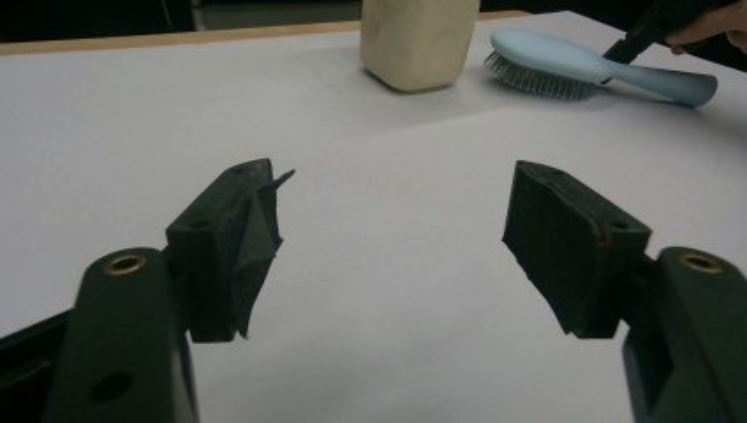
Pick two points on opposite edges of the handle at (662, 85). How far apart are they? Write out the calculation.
Physical size ≈ 9.8 cm
Edges: (620, 80), (714, 92)
Size in pixels = √((714 − 620)² + (92 − 80)²) = 95 px
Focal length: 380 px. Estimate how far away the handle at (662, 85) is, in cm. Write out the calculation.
Distance = focal length × physical size ÷ size in pixels = 380 × 9.8 ÷ 95 = 39.2 cm
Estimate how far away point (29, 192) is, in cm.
20.5
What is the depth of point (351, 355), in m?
0.154
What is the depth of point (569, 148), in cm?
30.3
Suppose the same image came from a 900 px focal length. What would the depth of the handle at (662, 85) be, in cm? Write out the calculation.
Distance = focal length × physical size ÷ size in pixels = 900 × 9.8 ÷ 95 = 92.8 cm
